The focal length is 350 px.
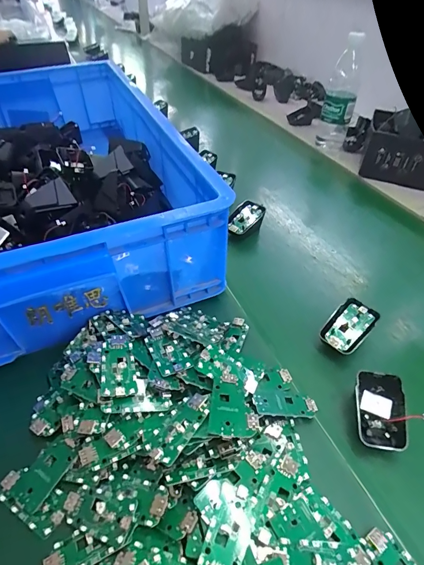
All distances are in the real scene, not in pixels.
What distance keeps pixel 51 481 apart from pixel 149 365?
0.409 feet

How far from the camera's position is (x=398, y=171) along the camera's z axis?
2.331 feet

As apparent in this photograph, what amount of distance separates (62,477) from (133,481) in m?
0.064

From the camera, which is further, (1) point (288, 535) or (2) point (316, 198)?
(2) point (316, 198)

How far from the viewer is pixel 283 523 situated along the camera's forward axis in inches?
10.56

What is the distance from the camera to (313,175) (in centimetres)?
90.5

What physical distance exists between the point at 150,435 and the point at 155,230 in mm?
189

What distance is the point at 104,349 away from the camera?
13.38 inches

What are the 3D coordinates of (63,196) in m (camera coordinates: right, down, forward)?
(-0.187, -0.108, 0.442)

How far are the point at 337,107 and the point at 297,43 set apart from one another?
0.742m

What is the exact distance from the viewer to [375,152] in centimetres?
71.0

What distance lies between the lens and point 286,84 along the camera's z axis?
1.292m

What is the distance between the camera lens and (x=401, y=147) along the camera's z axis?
686mm

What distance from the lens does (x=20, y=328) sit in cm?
36.6

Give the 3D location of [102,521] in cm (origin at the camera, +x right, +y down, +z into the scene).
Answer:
(-8.5, 18.7, 27.5)

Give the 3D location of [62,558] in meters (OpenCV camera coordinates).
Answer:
(-0.113, 0.209, 0.266)

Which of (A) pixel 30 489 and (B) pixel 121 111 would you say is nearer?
(A) pixel 30 489

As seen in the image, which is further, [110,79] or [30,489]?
[110,79]

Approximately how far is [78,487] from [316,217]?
33.35 inches

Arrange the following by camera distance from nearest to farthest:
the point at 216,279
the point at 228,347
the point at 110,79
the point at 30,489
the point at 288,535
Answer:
the point at 288,535, the point at 30,489, the point at 228,347, the point at 216,279, the point at 110,79

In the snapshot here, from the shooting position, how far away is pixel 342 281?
0.514 metres

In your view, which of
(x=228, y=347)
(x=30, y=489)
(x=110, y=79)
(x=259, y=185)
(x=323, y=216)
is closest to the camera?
(x=30, y=489)

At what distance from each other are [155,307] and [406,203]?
1.814ft
